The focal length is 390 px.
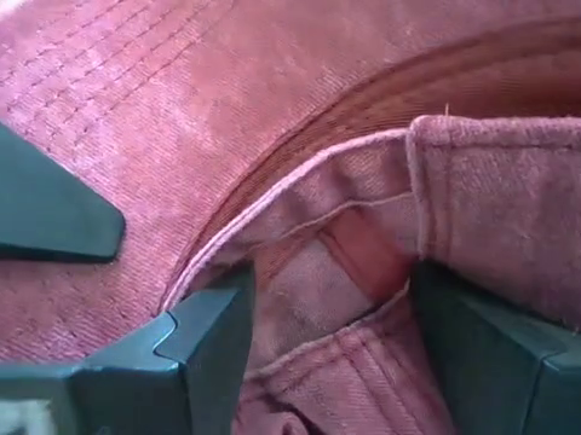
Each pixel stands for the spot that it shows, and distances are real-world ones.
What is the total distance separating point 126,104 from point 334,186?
65mm

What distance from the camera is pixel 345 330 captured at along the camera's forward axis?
0.099 metres

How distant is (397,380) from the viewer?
94 mm

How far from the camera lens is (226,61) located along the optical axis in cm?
11.6

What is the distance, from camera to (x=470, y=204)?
0.075 meters

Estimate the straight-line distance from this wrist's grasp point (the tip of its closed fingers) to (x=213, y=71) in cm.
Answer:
7.2

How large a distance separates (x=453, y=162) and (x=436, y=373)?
53 millimetres

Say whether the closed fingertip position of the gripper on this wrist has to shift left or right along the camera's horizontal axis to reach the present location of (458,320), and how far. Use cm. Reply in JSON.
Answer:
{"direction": "right", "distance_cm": 2.1}

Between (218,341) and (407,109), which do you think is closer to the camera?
(218,341)

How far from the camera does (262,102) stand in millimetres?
110

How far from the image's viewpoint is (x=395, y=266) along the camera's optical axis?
0.100 m

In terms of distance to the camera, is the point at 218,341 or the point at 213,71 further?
the point at 213,71

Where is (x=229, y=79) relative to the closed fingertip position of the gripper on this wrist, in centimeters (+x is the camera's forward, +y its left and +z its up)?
(0.5, 3.2, 5.9)

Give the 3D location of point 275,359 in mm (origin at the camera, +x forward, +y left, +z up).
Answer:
(99, 4, -36)

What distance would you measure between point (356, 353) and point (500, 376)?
1.42 inches

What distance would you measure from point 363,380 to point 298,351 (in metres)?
0.017

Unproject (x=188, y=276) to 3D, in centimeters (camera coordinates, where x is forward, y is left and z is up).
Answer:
(8.7, 2.2, -1.3)

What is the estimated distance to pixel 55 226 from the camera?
8.3 centimetres

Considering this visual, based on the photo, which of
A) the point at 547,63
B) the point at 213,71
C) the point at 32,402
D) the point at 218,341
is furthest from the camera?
the point at 213,71

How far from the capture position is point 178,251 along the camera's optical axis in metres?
0.096

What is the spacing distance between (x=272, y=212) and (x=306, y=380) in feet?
0.140

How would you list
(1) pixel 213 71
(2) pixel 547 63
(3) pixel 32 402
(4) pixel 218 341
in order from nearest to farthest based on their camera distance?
(3) pixel 32 402, (4) pixel 218 341, (2) pixel 547 63, (1) pixel 213 71

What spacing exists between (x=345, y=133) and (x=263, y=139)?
2.2 cm

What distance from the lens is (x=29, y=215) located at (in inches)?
3.14

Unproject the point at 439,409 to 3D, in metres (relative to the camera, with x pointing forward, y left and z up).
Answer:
(0.092, -0.036, -0.046)

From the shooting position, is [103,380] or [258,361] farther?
[258,361]

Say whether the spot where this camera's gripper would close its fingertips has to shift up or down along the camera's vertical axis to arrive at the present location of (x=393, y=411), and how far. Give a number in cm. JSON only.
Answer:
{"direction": "down", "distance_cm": 2.7}
